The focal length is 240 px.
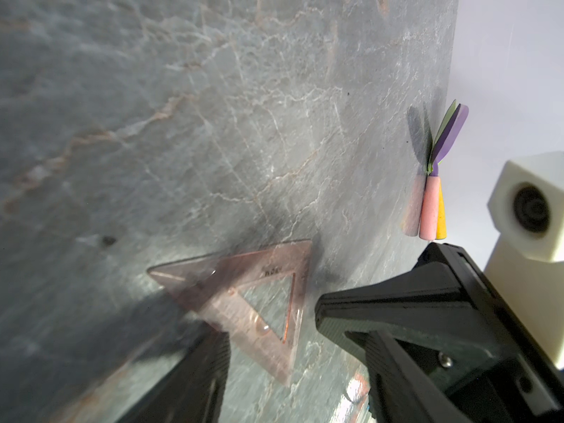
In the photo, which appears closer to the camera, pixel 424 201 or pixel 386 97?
pixel 386 97

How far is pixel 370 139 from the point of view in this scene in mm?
179

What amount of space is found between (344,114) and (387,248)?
0.178 metres

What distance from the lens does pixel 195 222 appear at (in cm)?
8.1

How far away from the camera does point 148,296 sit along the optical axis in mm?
74

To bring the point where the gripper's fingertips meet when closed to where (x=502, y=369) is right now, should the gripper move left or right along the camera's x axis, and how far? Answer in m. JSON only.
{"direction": "right", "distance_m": 0.085}

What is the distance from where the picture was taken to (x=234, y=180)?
90 millimetres

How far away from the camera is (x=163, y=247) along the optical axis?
0.075 metres

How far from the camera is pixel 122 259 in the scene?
2.64 inches

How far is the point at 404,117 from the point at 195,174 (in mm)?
230

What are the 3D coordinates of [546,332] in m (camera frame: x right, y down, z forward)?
(0.107, 0.046, 0.092)

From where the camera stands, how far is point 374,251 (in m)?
0.235

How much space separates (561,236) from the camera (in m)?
0.071

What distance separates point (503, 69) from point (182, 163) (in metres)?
0.512

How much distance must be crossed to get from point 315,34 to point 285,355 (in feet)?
0.529

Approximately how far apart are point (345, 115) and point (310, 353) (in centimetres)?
15.0

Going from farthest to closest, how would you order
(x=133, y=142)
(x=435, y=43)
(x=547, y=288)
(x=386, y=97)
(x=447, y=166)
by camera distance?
(x=447, y=166), (x=435, y=43), (x=386, y=97), (x=547, y=288), (x=133, y=142)

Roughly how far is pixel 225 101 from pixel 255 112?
0.014 m

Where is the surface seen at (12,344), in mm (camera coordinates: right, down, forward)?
(-57, 27, 54)

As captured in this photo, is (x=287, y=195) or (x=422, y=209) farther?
(x=422, y=209)

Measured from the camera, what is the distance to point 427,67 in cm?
26.6

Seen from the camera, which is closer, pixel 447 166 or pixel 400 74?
pixel 400 74

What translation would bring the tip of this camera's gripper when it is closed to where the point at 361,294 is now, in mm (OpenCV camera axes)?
(35, -11, 20)

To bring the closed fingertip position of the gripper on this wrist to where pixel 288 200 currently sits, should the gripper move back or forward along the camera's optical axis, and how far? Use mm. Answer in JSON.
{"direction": "forward", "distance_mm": 21}

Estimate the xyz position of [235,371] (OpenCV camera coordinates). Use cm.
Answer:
(-2.1, 6.8, 11.0)

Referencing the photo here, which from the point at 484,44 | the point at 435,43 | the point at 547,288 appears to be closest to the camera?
the point at 547,288

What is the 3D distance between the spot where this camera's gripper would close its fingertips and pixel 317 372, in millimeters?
107
